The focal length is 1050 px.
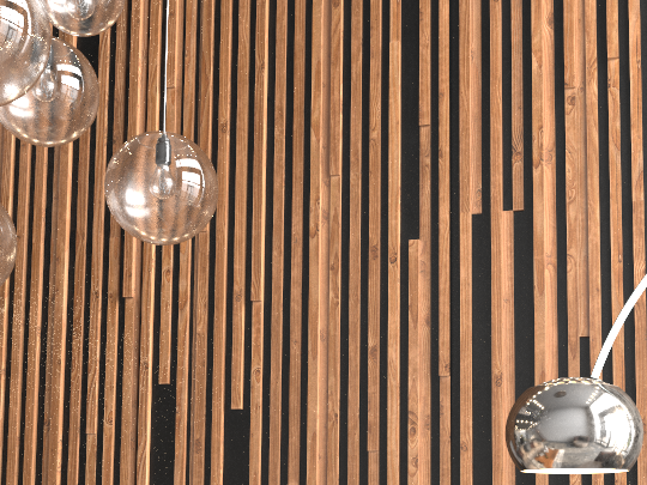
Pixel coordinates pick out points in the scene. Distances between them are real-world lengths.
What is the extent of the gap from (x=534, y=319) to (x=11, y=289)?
2373 millimetres

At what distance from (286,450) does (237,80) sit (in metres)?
1.62

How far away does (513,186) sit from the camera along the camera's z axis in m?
4.25

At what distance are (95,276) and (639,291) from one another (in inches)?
112

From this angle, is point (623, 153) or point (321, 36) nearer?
point (623, 153)

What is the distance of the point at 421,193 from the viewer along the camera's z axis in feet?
14.3

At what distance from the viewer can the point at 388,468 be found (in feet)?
13.4

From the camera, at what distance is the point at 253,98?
15.5ft

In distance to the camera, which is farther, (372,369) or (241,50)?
(241,50)

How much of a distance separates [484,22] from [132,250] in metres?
1.77

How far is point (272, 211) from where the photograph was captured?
456cm

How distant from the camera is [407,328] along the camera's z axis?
425 centimetres

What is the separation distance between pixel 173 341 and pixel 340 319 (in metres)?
0.76

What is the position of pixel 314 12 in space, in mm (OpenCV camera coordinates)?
(-32, -963, 4703)

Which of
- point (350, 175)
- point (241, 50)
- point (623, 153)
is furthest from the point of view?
point (241, 50)

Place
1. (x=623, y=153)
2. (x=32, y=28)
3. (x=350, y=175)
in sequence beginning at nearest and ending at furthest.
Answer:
1. (x=32, y=28)
2. (x=623, y=153)
3. (x=350, y=175)

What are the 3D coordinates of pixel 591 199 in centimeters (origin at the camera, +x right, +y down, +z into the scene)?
(105, -17, 413)

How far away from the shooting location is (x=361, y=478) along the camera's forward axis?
163 inches

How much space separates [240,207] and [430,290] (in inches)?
36.0

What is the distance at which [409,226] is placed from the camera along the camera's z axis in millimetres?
4360

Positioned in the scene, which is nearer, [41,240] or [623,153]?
[623,153]

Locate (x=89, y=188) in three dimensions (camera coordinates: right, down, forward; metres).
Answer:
(-1.04, -0.23, 4.87)

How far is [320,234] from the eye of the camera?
175 inches
